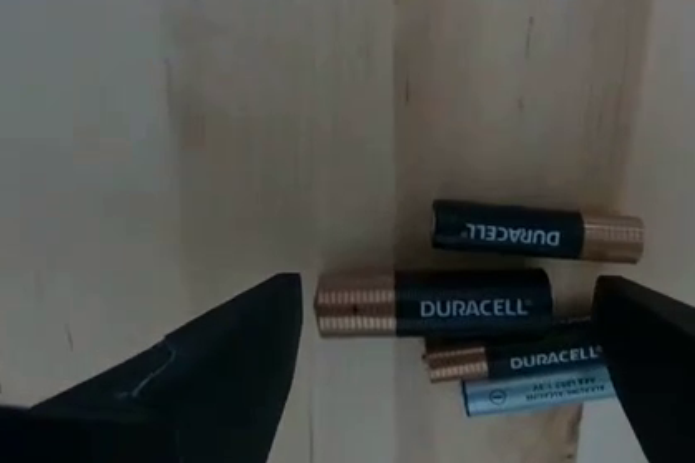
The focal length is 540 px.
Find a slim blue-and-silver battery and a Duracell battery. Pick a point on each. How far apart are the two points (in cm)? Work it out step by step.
Slim blue-and-silver battery: at (529, 394), depth ≈ 11.5 cm
Duracell battery: at (475, 228), depth ≈ 10.6 cm
Difference in the image plane ≈ 3.8 cm
Depth difference = 11.5 − 10.6 = 0.9 cm
Total distance = √(difference in the image plane² + depth difference²) = √(3.8² + 0.9²) = 3.9 cm
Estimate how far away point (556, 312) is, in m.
0.121
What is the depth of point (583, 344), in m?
0.114
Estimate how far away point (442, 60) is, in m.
0.106
